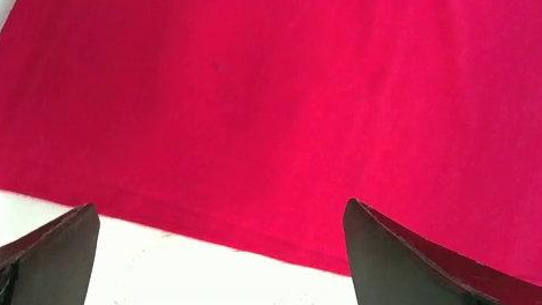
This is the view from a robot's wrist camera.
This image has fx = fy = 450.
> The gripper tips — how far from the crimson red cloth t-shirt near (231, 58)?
~108 mm
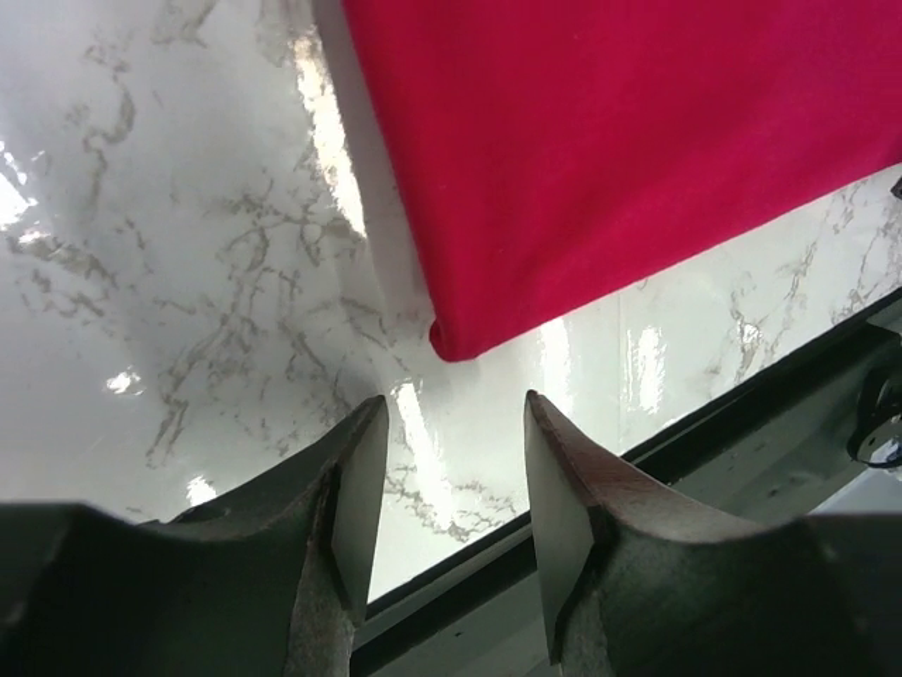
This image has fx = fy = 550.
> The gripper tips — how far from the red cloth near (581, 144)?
~76 mm
